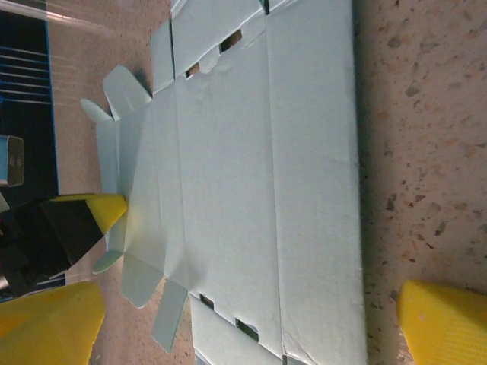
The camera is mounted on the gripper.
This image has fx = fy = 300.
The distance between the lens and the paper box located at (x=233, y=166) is 16.5 cm.
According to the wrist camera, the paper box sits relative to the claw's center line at 0.9 cm up.
